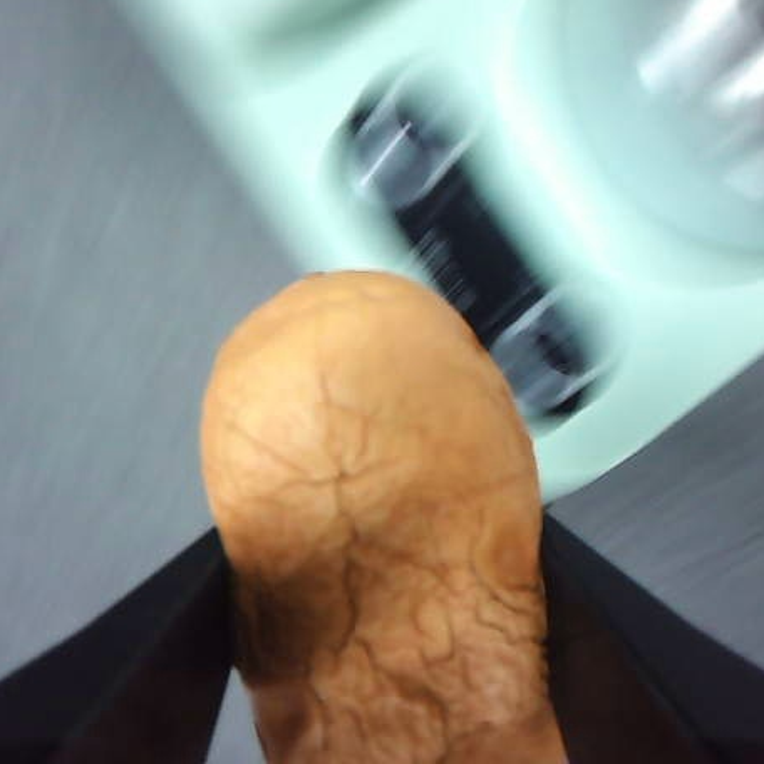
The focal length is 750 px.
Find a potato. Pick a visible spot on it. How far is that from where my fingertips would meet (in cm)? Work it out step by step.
Where the fingertips would meet: pixel (387, 540), depth ≈ 12.3 cm
Potato: pixel (366, 453), depth ≈ 10.2 cm
Ahead = object depth - fingertip depth = 10.2 - 12.3 = -2.1 cm
Right of the fingertips ≈ -0.3 cm
Down from the fingertips ≈ -1.7 cm
Distance = √(ahead² + right² + down²) = √((-2.1)² + (-0.3)² + (-1.7)²) = 2.7 cm
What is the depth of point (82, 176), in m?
0.309
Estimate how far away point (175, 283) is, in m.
0.311
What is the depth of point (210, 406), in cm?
10.9
